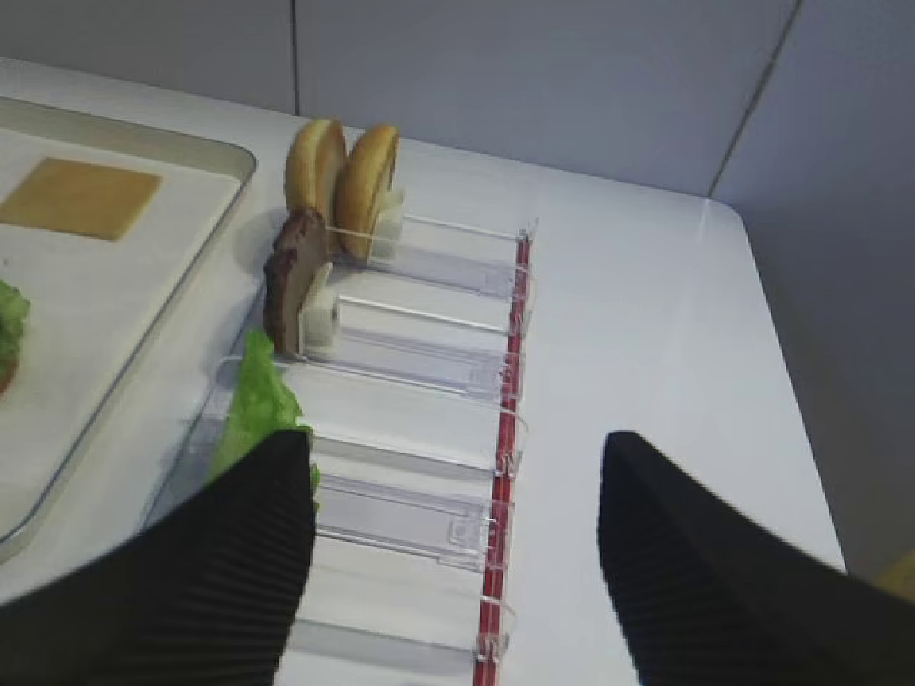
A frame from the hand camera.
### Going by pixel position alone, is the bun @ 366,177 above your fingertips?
Yes.

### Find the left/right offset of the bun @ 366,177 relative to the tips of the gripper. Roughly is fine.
6 cm to the left.

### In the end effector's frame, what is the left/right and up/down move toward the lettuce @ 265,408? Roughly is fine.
9 cm to the left, 8 cm down.

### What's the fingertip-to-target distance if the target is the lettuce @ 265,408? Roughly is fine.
About 21 cm.

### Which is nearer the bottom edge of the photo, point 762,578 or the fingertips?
Point 762,578.

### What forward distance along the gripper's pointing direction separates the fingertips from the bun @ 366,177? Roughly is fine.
About 37 cm.

